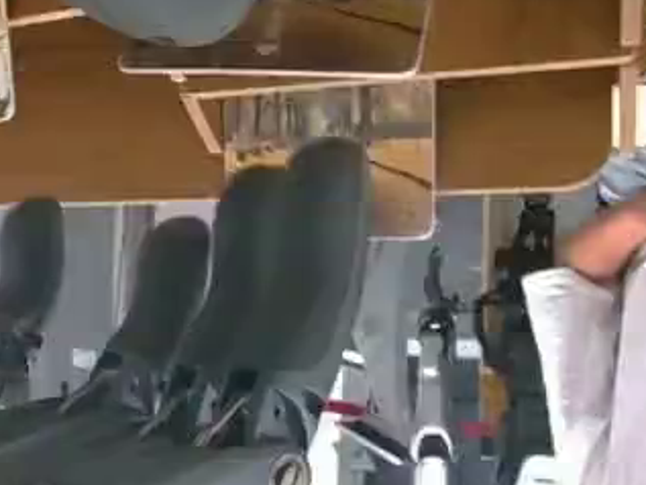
Operator: Please report the distance between the lens and the upright card @ x=404, y=162. Roughly is fine. Spell it out.
Robot: twenty-two centimetres
Operator: I need to know which is nearer the camera, the point at x=119, y=90 or the point at x=518, y=255.
Robot: the point at x=119, y=90
Operator: Which one is farther, camera-wise: the point at x=441, y=320 or the point at x=47, y=115?
Robot: the point at x=441, y=320
Operator: If you stretched a string from the upright card @ x=404, y=162 straight to the point at x=133, y=117, how long would it be? Roughly is fine. Spell it out.
Robot: eight centimetres
Operator: How far is the point at x=133, y=117 from me, looking through this camera? Roughly is fine. Spell it out.
Robot: twenty-five centimetres
Operator: depth of the point at x=496, y=84
Roughly is fine. Spell it out.
Robot: twenty-three centimetres
Operator: From the camera, how far is the point at x=612, y=351? Roughly is fine. Spell it out.
Robot: one hundred three centimetres
